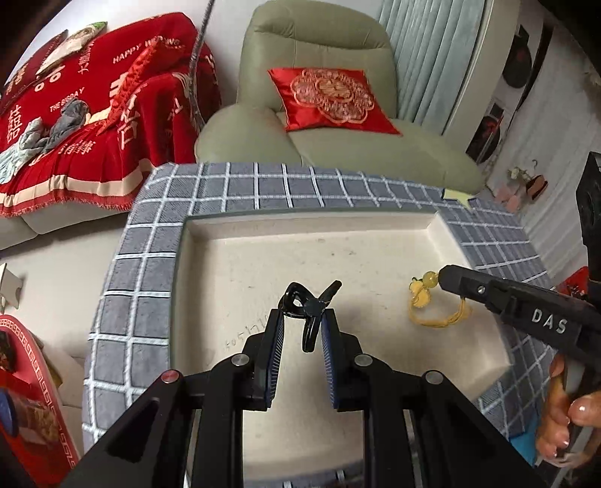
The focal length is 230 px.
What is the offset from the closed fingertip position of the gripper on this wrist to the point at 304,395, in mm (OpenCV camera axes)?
(1, 65, 15)

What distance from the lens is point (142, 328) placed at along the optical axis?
0.151 m

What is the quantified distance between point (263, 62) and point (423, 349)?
1.067m

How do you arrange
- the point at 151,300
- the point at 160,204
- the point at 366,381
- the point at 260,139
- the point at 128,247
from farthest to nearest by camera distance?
the point at 260,139
the point at 160,204
the point at 128,247
the point at 151,300
the point at 366,381

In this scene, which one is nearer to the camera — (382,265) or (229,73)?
(382,265)

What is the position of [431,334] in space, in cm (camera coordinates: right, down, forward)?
(12.1, 7.3, 18.7)

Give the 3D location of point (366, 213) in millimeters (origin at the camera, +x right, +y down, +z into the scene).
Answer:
(66, -46, 233)

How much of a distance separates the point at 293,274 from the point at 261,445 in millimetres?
145

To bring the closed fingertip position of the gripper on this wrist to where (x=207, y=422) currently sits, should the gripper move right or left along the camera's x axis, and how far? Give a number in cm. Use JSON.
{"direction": "left", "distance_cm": 2.4}

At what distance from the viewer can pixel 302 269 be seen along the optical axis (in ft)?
0.691

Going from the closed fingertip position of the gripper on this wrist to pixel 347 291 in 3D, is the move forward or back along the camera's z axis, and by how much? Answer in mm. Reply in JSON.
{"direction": "forward", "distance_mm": 73}

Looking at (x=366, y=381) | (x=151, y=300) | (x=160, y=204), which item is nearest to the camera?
(x=366, y=381)

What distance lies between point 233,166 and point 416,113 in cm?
110.3

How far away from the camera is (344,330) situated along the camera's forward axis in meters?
0.180

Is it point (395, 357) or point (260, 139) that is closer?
point (395, 357)

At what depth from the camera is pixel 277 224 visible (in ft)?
0.723

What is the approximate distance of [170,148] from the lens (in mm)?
569

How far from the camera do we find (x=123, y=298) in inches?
6.26

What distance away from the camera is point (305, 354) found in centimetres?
16.5

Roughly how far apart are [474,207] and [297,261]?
1.265 ft

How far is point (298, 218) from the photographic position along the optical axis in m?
0.220

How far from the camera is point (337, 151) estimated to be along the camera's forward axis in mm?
576

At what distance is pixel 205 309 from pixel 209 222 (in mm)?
79

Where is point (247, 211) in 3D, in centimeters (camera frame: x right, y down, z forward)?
(-5.1, -4.1, 20.3)

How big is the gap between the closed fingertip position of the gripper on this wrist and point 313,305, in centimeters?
1.5

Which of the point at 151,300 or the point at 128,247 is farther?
the point at 128,247

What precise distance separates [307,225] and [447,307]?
6.80 inches
